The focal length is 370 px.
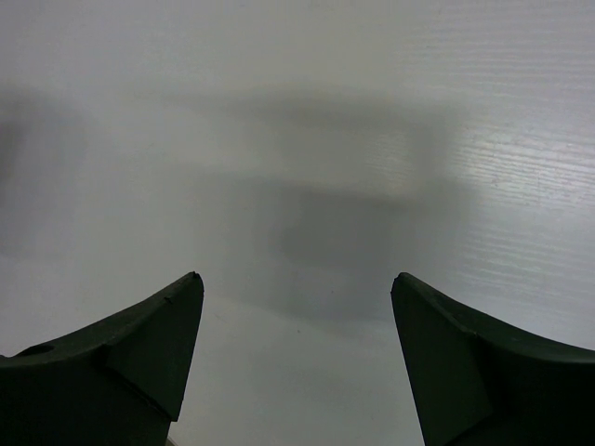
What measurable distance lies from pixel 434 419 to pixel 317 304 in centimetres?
14.1

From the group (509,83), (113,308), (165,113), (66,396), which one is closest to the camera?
(66,396)

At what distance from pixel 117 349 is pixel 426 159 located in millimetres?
178

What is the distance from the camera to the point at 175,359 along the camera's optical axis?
11.4 cm

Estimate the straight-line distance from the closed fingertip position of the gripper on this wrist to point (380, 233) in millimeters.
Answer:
88

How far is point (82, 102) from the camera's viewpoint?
0.898ft

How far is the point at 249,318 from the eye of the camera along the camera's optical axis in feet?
0.857

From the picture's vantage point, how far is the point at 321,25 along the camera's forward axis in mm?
209

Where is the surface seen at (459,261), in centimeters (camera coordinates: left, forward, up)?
(-8.9, 20.8, -1.9)

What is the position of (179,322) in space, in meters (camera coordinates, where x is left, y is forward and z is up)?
(0.041, 0.119, -0.031)

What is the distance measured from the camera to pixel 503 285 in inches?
8.00

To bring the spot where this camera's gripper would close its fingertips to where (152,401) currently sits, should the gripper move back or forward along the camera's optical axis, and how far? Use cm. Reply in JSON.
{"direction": "back", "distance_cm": 5.2}

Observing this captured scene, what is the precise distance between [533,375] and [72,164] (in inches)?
12.85

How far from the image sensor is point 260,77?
8.90 inches

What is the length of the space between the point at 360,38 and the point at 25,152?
28.5 cm

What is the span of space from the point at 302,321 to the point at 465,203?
5.02 inches

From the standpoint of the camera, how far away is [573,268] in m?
0.191

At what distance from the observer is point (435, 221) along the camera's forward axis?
0.209m

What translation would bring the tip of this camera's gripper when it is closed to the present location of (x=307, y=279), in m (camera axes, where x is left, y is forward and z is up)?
(-0.005, 0.092, -0.012)

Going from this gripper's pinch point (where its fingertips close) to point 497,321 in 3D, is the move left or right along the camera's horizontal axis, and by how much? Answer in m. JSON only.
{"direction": "right", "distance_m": 0.053}

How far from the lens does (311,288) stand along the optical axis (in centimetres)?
24.2

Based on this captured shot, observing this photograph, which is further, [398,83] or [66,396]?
[398,83]

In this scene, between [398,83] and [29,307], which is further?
[29,307]

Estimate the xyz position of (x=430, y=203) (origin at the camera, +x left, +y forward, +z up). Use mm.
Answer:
(-72, 208, 13)

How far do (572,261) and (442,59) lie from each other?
126mm

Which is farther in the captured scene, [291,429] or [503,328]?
[291,429]

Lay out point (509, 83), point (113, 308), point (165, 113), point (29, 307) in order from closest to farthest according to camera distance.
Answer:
point (509, 83) → point (165, 113) → point (113, 308) → point (29, 307)
